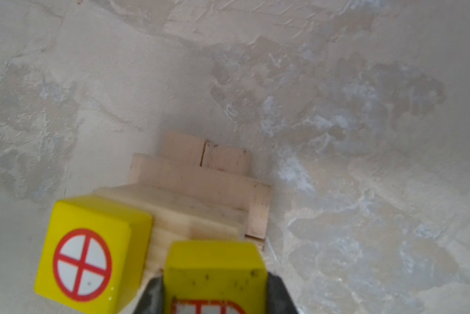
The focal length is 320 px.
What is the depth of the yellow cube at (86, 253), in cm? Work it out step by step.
Physical span ~ 3.3 cm
Edges: (44, 243), (143, 268)
Span in pixels = sqrt((143 - 44)**2 + (268 - 243)**2) = 102 px
Distance = focal length * physical span / span in pixels = 320 * 3.3 / 102 = 10.4 cm
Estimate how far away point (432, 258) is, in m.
0.16
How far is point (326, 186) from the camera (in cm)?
17.7
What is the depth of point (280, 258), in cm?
17.8
